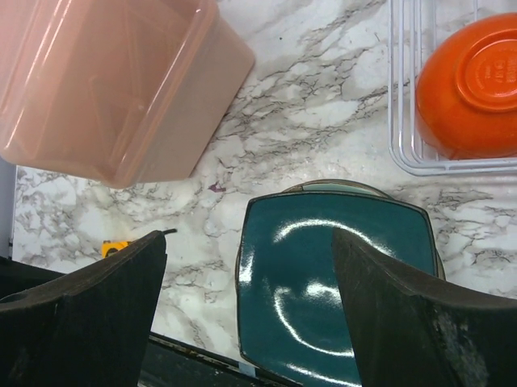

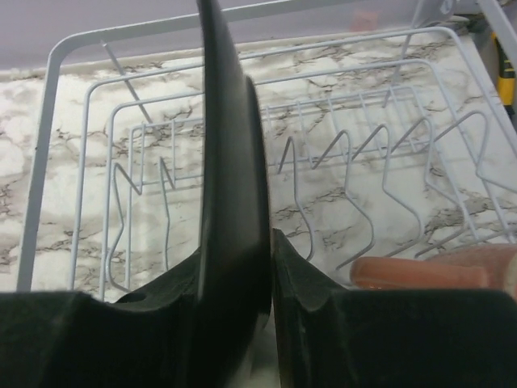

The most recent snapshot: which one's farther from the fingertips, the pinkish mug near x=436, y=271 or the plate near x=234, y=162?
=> pinkish mug
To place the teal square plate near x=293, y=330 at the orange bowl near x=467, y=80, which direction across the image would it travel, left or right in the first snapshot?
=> right
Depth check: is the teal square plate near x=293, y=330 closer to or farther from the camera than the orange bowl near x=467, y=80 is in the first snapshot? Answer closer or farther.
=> farther
